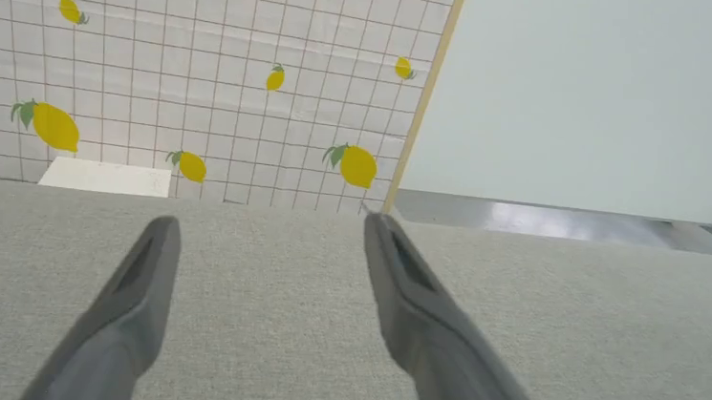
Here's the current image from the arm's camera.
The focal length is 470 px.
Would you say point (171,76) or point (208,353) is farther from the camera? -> point (171,76)
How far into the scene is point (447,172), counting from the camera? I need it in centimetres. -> 124.4
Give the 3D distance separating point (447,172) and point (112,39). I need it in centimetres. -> 83.7
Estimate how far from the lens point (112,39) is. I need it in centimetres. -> 71.0
